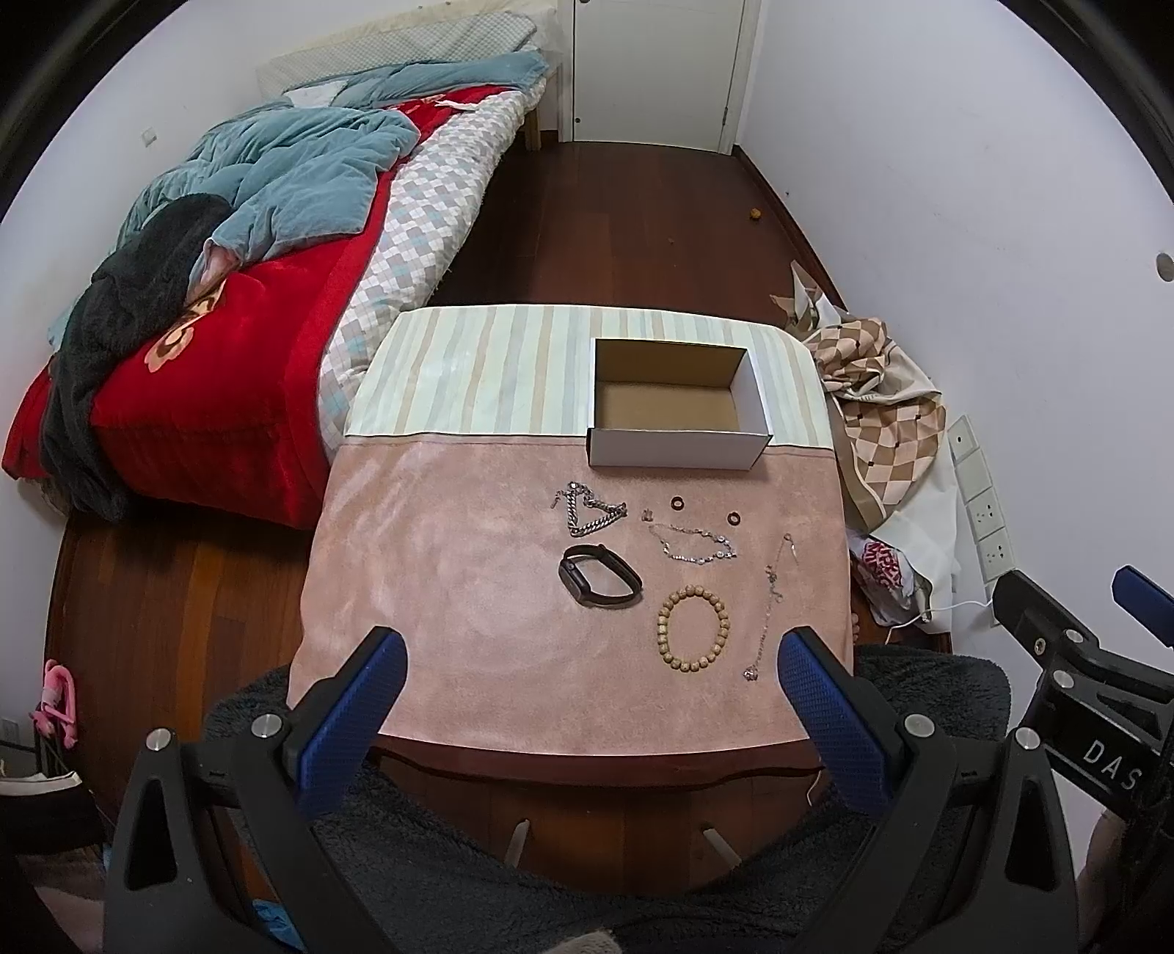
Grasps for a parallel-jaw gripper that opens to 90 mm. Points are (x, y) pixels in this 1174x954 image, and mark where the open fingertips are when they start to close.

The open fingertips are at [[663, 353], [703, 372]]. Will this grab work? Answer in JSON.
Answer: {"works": false, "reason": "slips"}

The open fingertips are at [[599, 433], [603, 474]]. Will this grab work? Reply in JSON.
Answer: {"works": false, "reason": "off_balance"}

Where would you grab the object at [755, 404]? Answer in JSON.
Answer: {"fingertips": [[726, 399], [770, 407]]}

